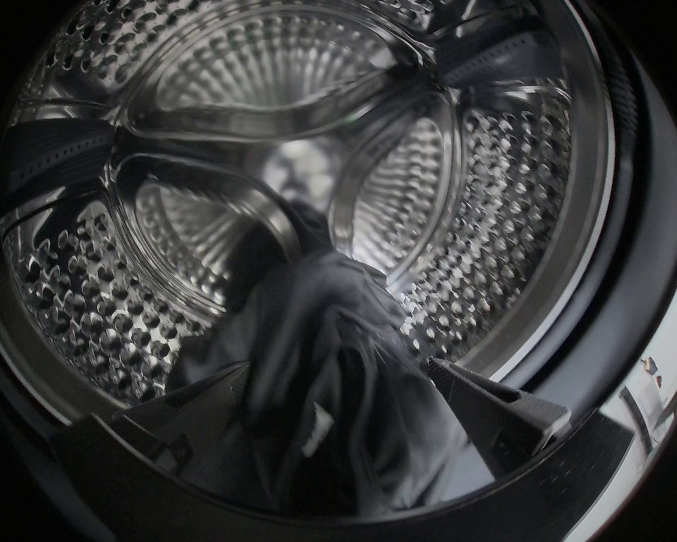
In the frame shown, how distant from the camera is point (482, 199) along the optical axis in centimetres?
20.3

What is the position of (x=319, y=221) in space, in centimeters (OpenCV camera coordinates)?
(-2.0, -5.7, 20.7)

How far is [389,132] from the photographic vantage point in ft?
0.58

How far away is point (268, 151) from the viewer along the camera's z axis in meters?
0.16

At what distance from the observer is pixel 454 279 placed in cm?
23.5

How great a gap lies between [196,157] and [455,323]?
36.8cm

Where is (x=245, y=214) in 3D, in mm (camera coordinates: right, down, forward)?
(-104, -64, 190)

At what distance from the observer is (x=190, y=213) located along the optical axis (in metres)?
0.18

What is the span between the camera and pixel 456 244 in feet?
0.81

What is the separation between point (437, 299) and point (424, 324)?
4.1cm

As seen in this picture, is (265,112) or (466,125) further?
(466,125)

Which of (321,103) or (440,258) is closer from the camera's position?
(321,103)

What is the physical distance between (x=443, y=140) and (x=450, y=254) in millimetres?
174

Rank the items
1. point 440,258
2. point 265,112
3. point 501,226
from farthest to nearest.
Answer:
point 440,258, point 501,226, point 265,112

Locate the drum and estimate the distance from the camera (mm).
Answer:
(493, 211), 189 mm

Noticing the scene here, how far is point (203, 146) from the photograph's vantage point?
0.474ft

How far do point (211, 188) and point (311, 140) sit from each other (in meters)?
0.12

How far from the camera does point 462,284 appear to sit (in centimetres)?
22.3
